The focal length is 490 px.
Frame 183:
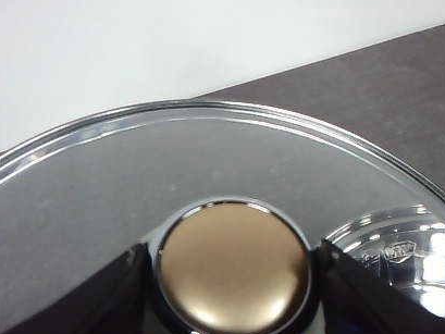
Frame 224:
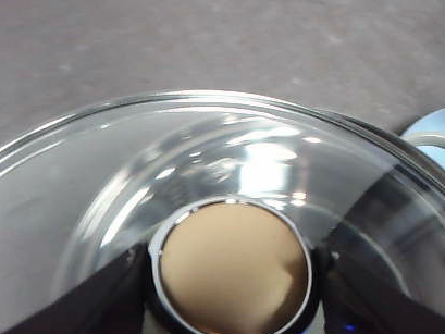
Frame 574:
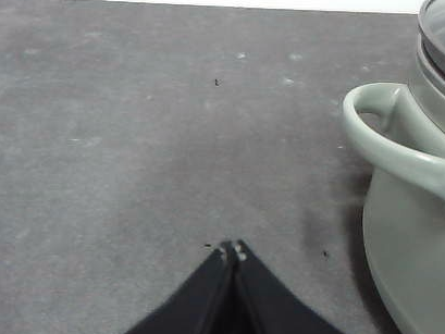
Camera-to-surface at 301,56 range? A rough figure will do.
583 millimeters.
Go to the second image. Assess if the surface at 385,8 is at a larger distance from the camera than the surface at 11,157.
Yes.
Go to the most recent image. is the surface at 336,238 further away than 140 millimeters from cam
Yes.
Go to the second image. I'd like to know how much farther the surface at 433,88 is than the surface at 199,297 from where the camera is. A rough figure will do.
390 millimeters.
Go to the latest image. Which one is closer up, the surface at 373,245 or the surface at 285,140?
The surface at 373,245.
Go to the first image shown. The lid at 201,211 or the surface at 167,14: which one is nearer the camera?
The lid at 201,211.
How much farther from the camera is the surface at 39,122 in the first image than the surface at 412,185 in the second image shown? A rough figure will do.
615 millimeters.
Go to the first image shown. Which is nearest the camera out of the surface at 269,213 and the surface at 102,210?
The surface at 269,213.
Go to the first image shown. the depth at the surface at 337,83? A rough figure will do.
810 millimeters.
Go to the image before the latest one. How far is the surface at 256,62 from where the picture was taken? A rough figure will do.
529 millimeters.
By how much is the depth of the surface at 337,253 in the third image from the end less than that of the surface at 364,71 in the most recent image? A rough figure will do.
427 millimeters.
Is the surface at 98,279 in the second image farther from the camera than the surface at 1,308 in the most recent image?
No.
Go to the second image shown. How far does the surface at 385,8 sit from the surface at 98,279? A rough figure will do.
550 millimeters.
